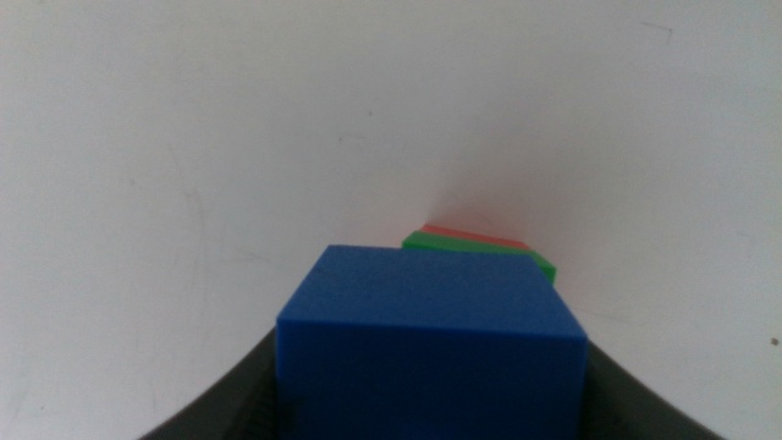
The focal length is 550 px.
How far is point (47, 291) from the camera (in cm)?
29.9
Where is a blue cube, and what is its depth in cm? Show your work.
Location: (433, 336)
Opposite edges: (276, 342), (587, 342)
Apparent size = 587 − 276 = 311 px
True size ≈ 5.3 cm
Distance = focal length × true size / apparent size = 550 × 5.3 / 311 = 9.4 cm
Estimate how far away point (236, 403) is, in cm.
8.4
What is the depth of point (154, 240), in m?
0.291
